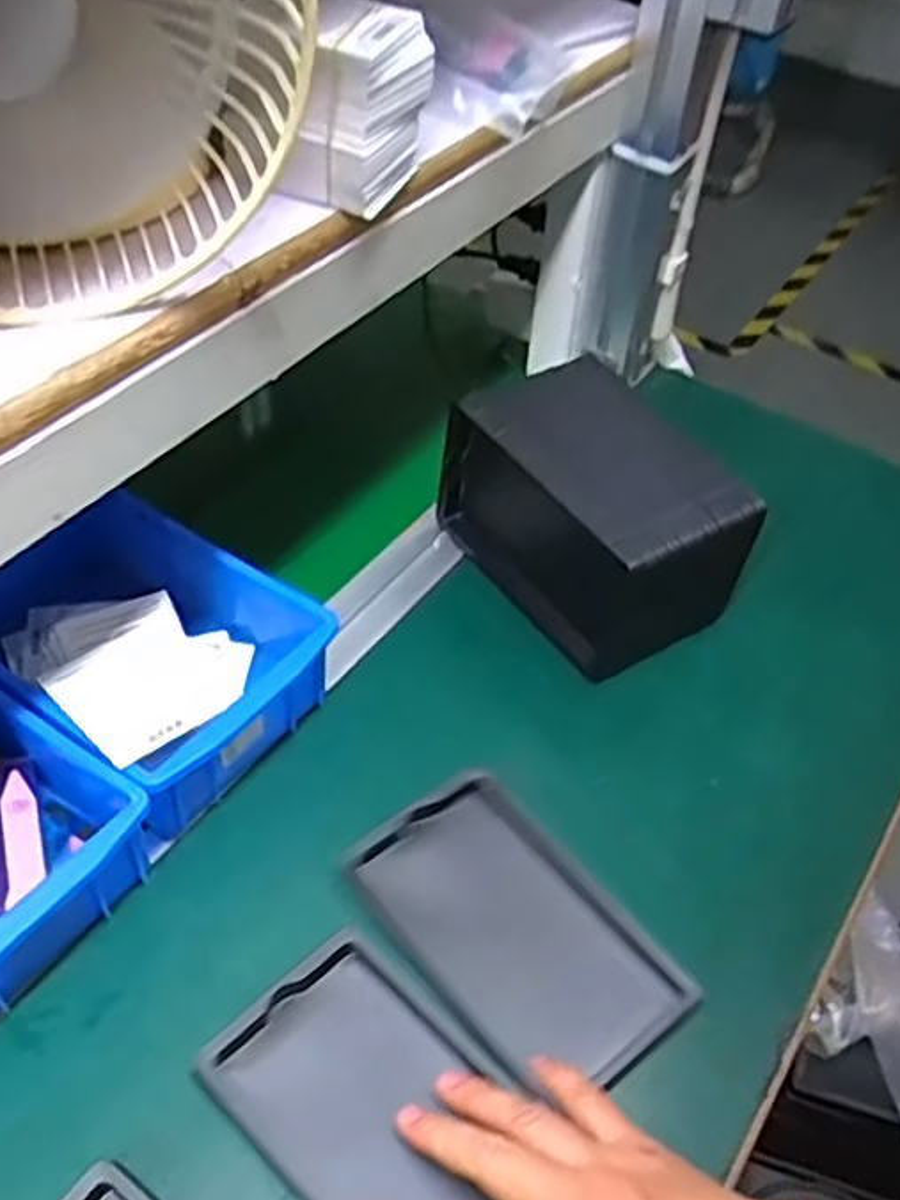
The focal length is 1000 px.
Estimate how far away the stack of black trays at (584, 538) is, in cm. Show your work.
Edges: (476, 390), (710, 624)
Real span ≈ 20.1 cm
Apparent span = √((710 − 476)² + (624 − 390)²) = 331 px
Distance from the camera = focal length × real span ÷ apparent span = 1000 × 20.1 ÷ 331 = 60.7 cm
